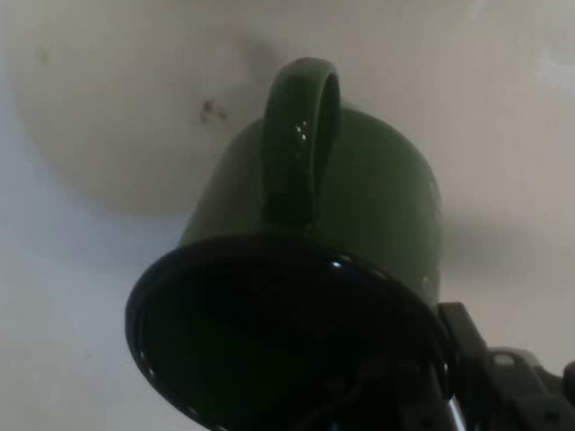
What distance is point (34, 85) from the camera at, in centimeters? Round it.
Somewhere near 28 centimeters.

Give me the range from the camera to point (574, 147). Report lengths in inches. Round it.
That's 10 inches.

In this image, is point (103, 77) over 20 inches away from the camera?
No

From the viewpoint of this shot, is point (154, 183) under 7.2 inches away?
No

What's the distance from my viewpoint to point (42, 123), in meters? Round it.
I'd say 0.29 meters.

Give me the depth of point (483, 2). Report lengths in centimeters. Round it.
23 centimeters from the camera.

